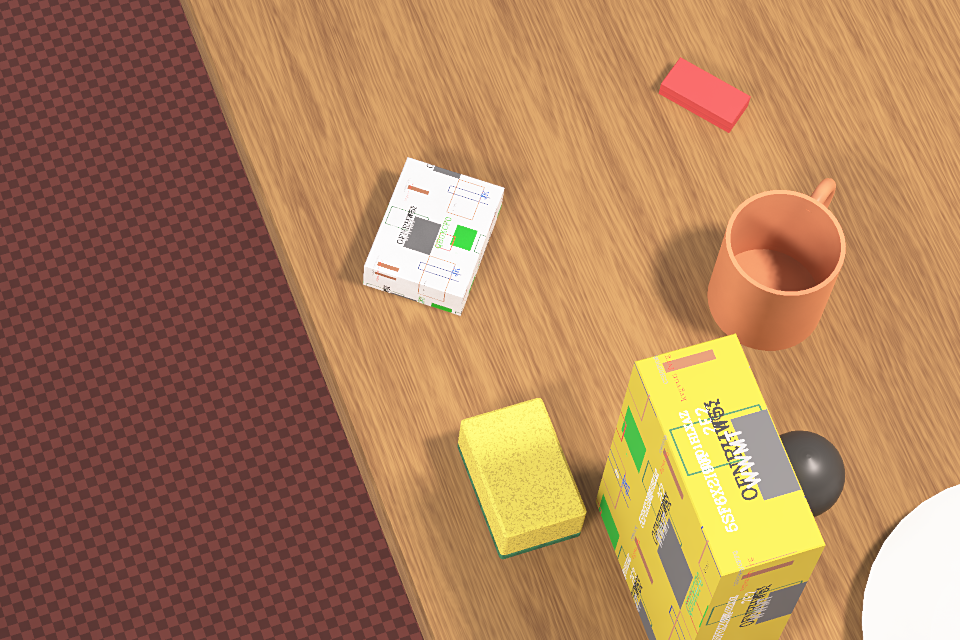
<question>If I'm looking through this camera, how far away is the block at pixel (704, 95)? Roughly is fine.</question>
<answer>Approximately 1.8 m</answer>
<question>How far into the scene is the mug at pixel (780, 259), counting from the camera? Roughly is fine.</question>
<answer>Approximately 1.7 m</answer>
<question>how far away is point (475, 424) from the camera in this shot
Roughly is fine.</question>
<answer>Approximately 1.6 m</answer>
<question>how far away is point (650, 623) from the camera in this shot
Roughly is fine.</question>
<answer>Approximately 1.6 m</answer>
<question>I want to know how far the sponge at pixel (521, 478) is from the camera. Roughly is fine.</question>
<answer>Approximately 1.6 m</answer>
<question>From the camera, how far is the box at pixel (705, 500)? Roughly is fine.</question>
<answer>Approximately 1.4 m</answer>
<question>how far is the block at pixel (704, 95) from the sponge at pixel (521, 478) in real life
Roughly is fine.</question>
<answer>Approximately 0.3 m</answer>
